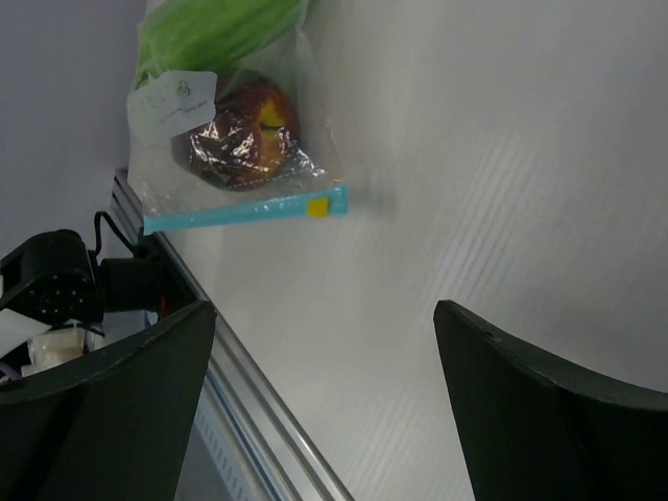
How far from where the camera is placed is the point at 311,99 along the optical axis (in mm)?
267

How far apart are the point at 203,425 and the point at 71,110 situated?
51.9 cm

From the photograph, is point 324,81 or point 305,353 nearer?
point 324,81

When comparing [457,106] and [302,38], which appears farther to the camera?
[302,38]

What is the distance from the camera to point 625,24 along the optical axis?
0.135 m

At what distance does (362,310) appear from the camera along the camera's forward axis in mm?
236

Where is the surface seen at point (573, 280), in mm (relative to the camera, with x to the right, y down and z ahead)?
(88, 10, 149)

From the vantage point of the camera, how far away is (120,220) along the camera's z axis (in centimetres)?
67.0

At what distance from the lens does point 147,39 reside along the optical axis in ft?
0.818

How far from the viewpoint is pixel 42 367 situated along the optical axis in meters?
0.592

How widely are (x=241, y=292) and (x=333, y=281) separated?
124 millimetres

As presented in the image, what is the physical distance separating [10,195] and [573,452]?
785mm

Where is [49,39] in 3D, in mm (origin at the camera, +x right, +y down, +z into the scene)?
(-398, -300, 565)

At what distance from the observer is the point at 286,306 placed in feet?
0.976

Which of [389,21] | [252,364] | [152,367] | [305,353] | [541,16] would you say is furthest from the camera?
[252,364]

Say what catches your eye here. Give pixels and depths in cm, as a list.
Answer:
- zipper strip [246,211]: 26.6 cm
- dark red-brown fruit [242,141]: 24.5 cm

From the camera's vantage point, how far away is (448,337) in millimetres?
136

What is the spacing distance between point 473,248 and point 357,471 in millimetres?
153
